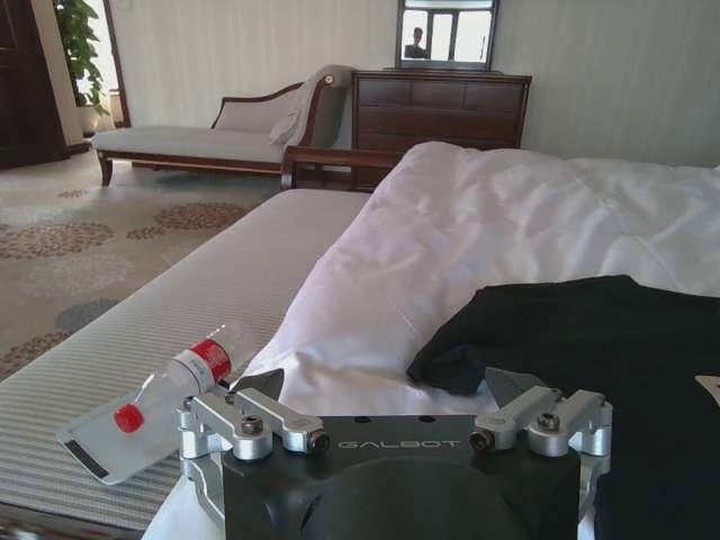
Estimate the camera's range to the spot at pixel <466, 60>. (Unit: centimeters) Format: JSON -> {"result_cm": 320.1}
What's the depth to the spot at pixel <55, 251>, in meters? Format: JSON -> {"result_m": 2.233}
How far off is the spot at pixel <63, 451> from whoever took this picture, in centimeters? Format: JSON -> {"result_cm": 52.2}
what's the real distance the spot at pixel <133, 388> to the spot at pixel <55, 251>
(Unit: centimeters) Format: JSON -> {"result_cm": 203.7}
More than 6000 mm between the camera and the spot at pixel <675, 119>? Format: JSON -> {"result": false}
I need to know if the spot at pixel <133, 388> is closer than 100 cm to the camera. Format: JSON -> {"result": true}
